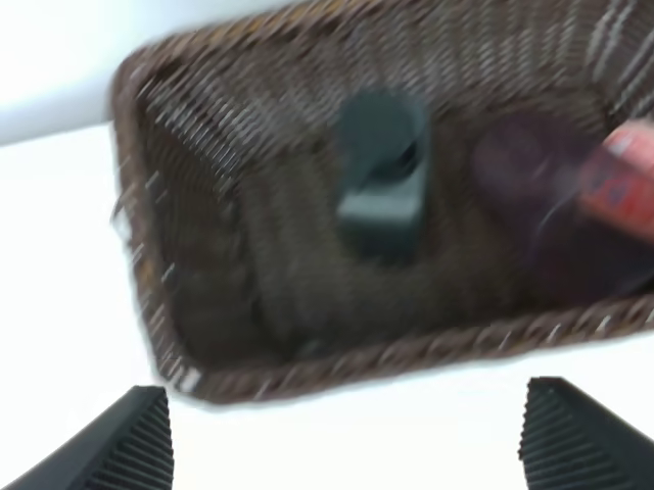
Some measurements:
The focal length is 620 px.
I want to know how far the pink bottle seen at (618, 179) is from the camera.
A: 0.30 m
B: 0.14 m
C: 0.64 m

A

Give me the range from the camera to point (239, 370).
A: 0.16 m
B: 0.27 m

B

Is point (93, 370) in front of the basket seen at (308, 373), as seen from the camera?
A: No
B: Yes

A

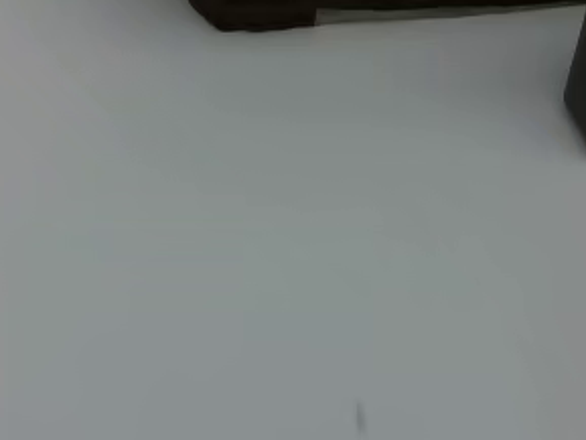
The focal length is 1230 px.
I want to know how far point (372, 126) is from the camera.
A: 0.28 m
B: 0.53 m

B

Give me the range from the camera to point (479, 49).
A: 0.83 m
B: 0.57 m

B

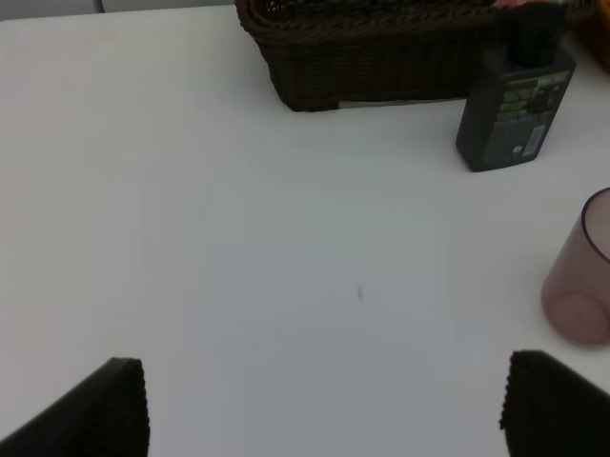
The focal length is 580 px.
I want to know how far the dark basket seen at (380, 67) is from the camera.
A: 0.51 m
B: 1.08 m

A

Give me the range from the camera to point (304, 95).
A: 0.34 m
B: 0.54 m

B

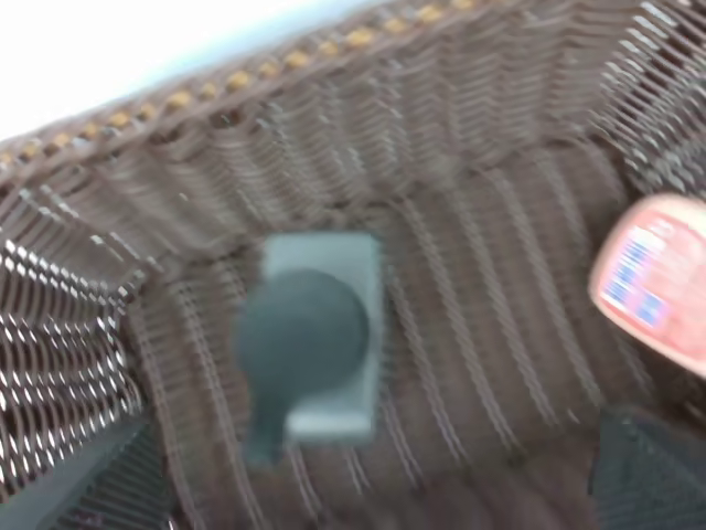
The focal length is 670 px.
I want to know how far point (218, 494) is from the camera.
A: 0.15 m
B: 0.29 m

B

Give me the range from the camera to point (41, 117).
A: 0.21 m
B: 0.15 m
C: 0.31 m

C

